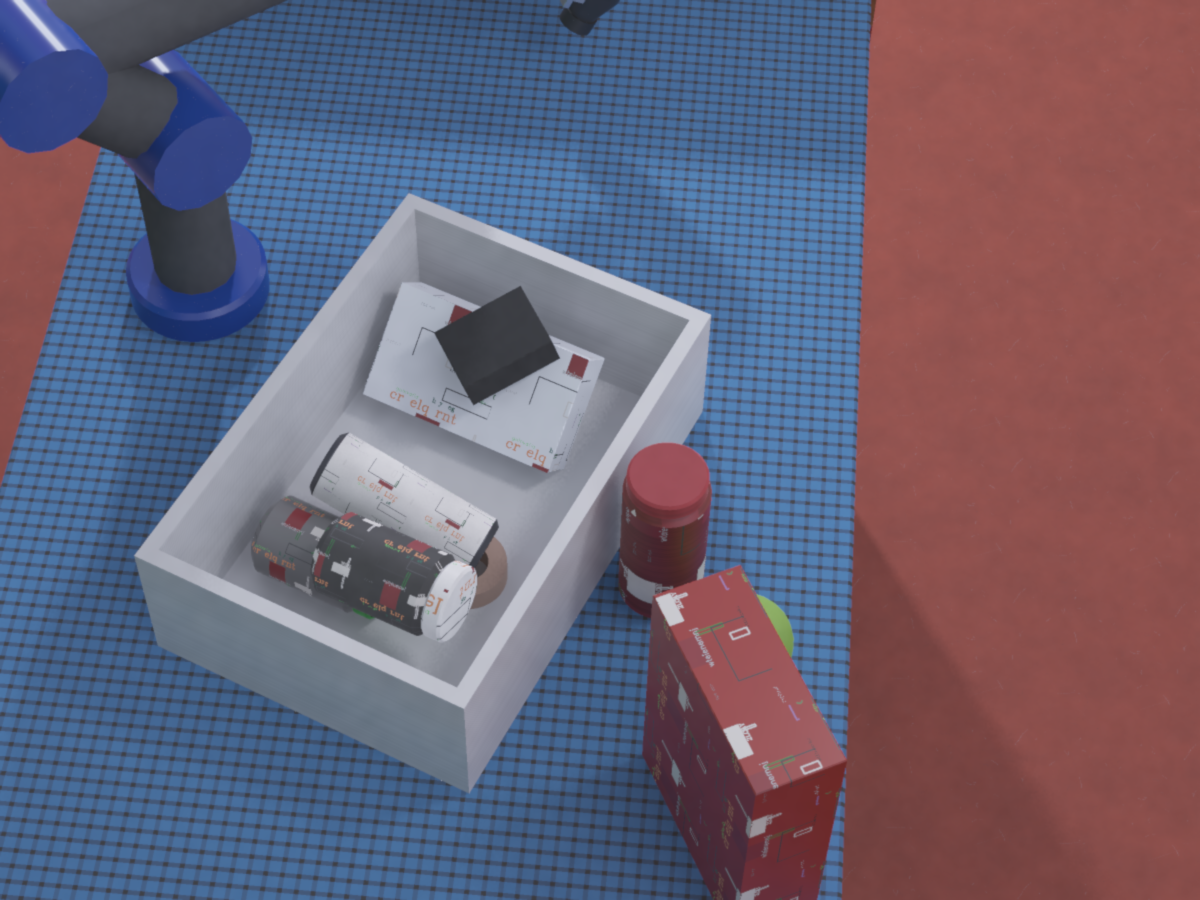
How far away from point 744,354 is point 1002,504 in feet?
3.16

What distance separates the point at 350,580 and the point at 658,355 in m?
0.33

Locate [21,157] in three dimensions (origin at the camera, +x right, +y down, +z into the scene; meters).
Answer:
(-0.757, -0.383, 3.057)

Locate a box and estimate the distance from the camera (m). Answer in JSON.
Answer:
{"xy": [497, 345], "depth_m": 1.740}

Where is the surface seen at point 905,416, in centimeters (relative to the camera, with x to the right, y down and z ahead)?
(37.1, -4.1, 283.4)

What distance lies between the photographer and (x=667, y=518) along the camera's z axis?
1620 mm

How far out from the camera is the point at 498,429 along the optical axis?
5.827 ft

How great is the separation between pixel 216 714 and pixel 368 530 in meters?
0.18

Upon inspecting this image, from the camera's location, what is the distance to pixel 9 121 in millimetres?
1575

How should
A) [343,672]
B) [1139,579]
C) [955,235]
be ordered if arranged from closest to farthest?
[343,672]
[1139,579]
[955,235]

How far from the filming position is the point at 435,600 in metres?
1.60

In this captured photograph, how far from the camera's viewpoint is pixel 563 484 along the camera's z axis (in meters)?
1.80

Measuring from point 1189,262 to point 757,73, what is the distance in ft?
3.65

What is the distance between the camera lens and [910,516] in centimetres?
274.8

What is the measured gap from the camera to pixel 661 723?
1578mm

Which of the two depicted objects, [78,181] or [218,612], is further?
[78,181]

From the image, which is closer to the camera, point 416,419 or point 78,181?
point 416,419

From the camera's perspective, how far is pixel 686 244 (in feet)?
6.38
